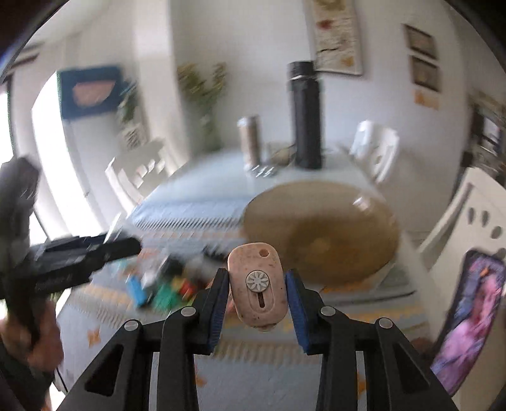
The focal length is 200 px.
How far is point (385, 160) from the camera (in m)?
0.584
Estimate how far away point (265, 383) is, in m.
0.168
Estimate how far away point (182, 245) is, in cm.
38.6
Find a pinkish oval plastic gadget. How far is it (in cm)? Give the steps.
Pixel: (258, 286)
Endpoints: (231, 291), (284, 283)
Size in the image = √((284 - 231)² + (291 - 283)²) = 54 px
Real size ≈ 3.2 cm
Distance from the camera = focal length × real size / size in the image = 200 × 3.2 / 54 = 11.9 cm
